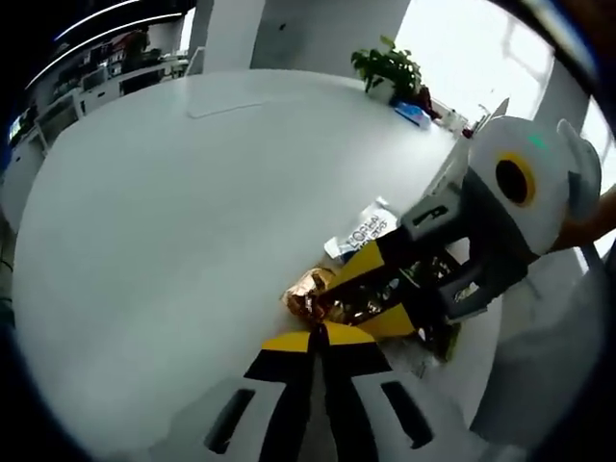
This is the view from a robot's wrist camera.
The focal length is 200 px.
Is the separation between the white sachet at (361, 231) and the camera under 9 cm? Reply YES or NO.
NO
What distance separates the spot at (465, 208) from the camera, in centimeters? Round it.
11 cm
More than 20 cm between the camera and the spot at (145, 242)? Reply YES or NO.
NO
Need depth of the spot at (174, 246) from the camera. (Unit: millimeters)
139 mm
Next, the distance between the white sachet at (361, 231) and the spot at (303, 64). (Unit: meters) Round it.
3.03 m
